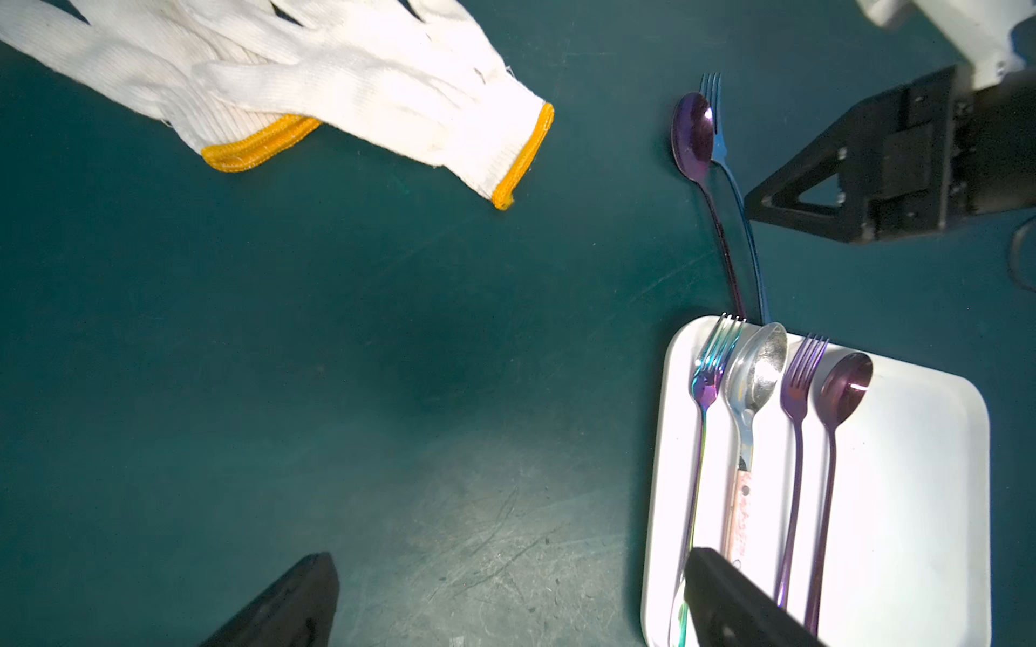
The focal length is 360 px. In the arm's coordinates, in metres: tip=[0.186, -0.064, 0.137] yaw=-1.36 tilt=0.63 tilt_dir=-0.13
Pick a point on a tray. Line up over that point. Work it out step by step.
Tray: pixel (919, 503)
Where the gripper would land: (463, 453)
Error right in the picture ≈ 0.365 m
Error up in the picture ≈ -0.050 m
Picture right, in the arm's axes = (cos(yaw), sin(yaw)) = (cos(-1.36), sin(-1.36)) = (0.209, -0.978)
Picture up, in the arm's axes = (-sin(yaw), cos(yaw)) = (0.978, 0.209)
Move = error right * picture right + error up * picture up = 0.365 * (0.209, -0.978) + (-0.050) * (0.978, 0.209) = (0.027, -0.367) m
Goal = tip + move = (0.186, -0.064) + (0.027, -0.367) = (0.213, -0.431) m
Length of the move = sqrt(0.027^2 + (-0.367)^2) = 0.368 m
Lined up to begin with (within 0.02 m)? 0.368 >= 0.02, so no
